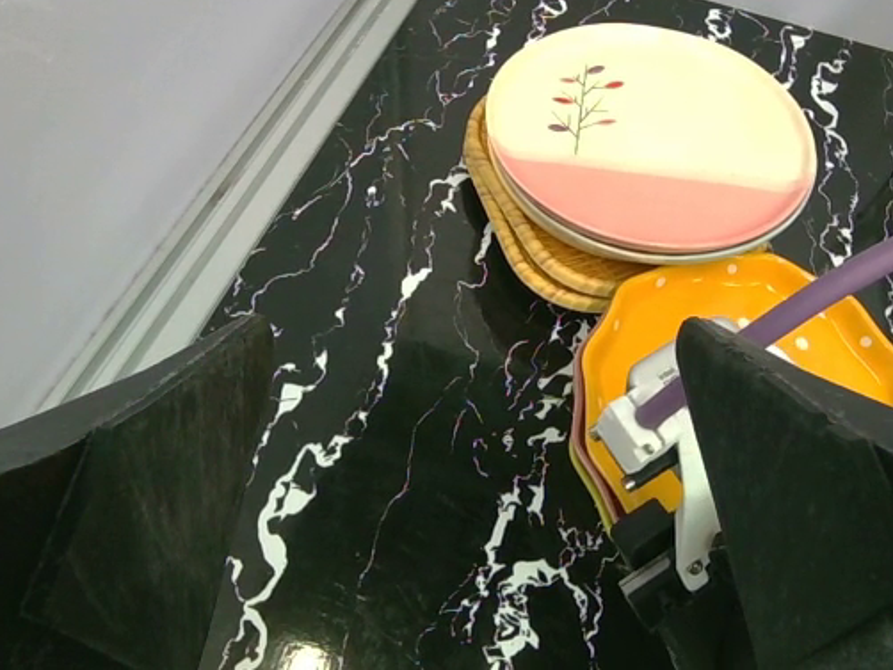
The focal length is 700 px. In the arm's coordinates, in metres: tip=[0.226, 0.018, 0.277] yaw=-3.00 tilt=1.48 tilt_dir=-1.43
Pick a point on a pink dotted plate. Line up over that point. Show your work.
Pink dotted plate: pixel (648, 137)
Where the gripper would land: (449, 576)
Offset right in the picture ≈ 0.114 m
Offset up in the picture ≈ 0.245 m
Picture right, in the arm's axes = (cos(yaw), sin(yaw)) = (cos(-3.00), sin(-3.00)) = (-0.990, -0.141)
Picture up, in the arm's axes = (-sin(yaw), cos(yaw)) = (0.141, -0.990)
Move = offset right × picture right + offset up × picture up = 0.114 × (-0.990, -0.141) + 0.245 × (0.141, -0.990) = (-0.078, -0.259) m
Goal = tip + move = (0.226, 0.018) + (-0.078, -0.259) = (0.148, -0.241) m
Length of the move = √((-0.078)² + (-0.259)²) = 0.270 m
Lined up to begin with (within 0.02 m)? 0.270 ≥ 0.02, so no
